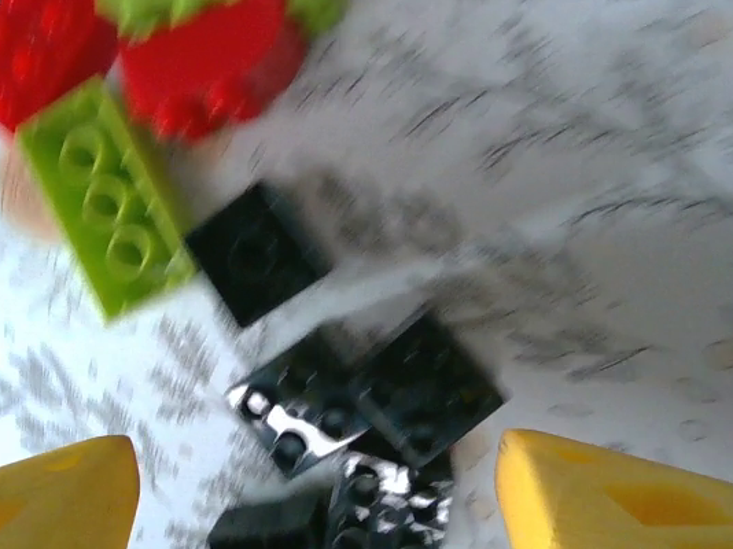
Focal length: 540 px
- How wide does the long lime brick at pixel (111, 196) measure, in cm?
- around 3 centimetres
- Set the gripper width for the small black plastic brick at pixel (256, 251): how wide is it, in cm?
- around 3 centimetres
- Checking: how far is the small black plastic brick at pixel (256, 251) from the long lime brick at pixel (111, 196), in cm?
- around 5 centimetres
- Whats the length of the long lime brick at pixel (111, 196)
Use cm.
- around 6 centimetres
- Give me the depth of the long lime brick at pixel (111, 196). Use cm.
- around 16 centimetres
